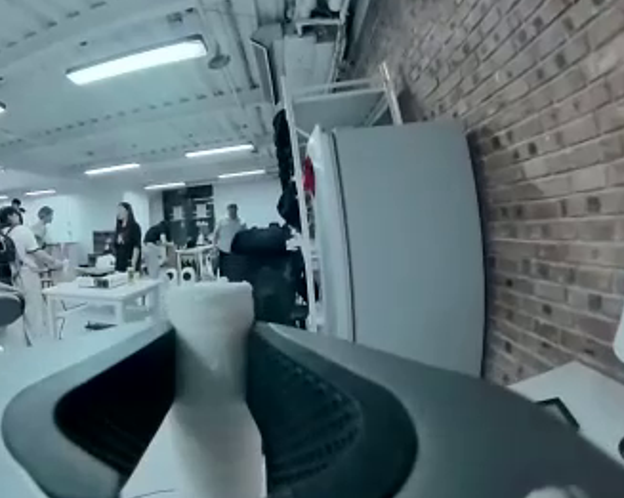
What's the range from the camera to the spot at pixel (x=313, y=48)? Measure in m. Answer: 1.96 metres
How far does the camera sit from the spot at pixel (x=369, y=90)? Measure in m. Answer: 1.48 metres
What's the distance to the spot at pixel (x=306, y=63) from the camera position? Measure in m. Answer: 2.18 metres
Compute the depth of the spot at pixel (x=212, y=4) in camera coordinates. Measure in m. Answer: 1.57 metres
I'm trying to figure out how much farther back the spot at pixel (x=27, y=168) is than the spot at pixel (x=275, y=39). Any idea? Measure in m. Answer: 0.73 metres
